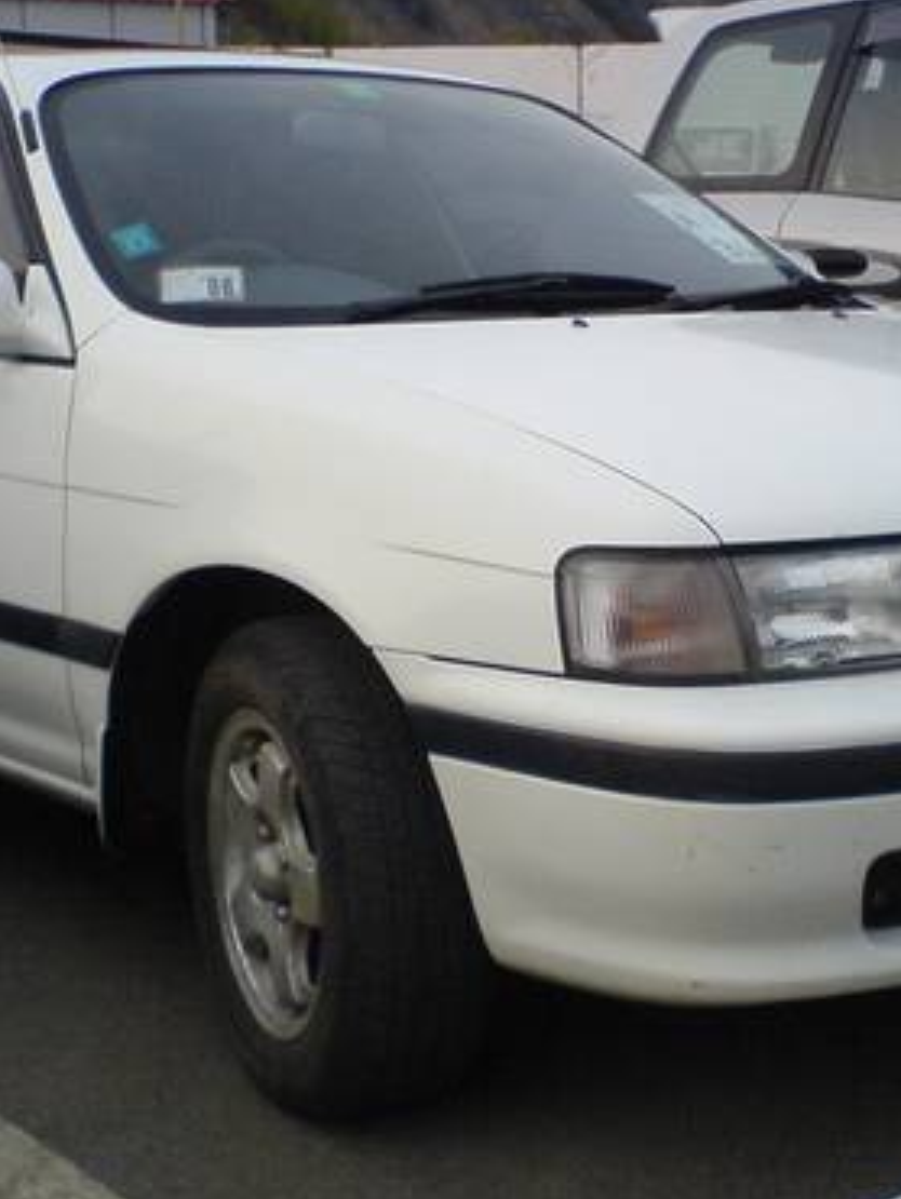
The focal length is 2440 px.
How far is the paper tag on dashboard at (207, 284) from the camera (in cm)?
398.6
